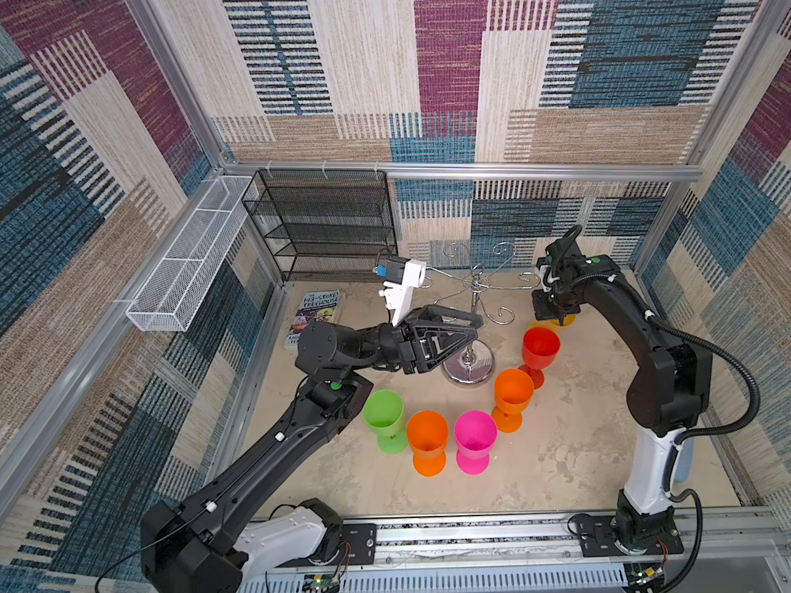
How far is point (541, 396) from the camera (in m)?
0.958
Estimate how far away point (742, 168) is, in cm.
83.1
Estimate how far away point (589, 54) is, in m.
0.786
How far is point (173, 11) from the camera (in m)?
0.716
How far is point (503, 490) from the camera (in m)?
0.815
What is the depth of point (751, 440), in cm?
82.8
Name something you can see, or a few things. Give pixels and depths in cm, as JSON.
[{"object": "pink plastic wine glass", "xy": [474, 436], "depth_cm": 79.7}, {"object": "black mesh shelf rack", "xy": [338, 225], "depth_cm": 112.4}, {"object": "white wire mesh basket", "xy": [164, 302], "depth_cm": 71.1}]
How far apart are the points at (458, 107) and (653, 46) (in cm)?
41.9
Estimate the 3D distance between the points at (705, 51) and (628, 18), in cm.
19.9
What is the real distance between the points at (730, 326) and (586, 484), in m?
0.501
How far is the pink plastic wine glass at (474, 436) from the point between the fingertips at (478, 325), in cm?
39.0
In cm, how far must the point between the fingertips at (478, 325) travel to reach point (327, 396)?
22.8
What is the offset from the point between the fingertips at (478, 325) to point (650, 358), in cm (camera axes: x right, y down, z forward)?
24.1, 4.5, 2.2
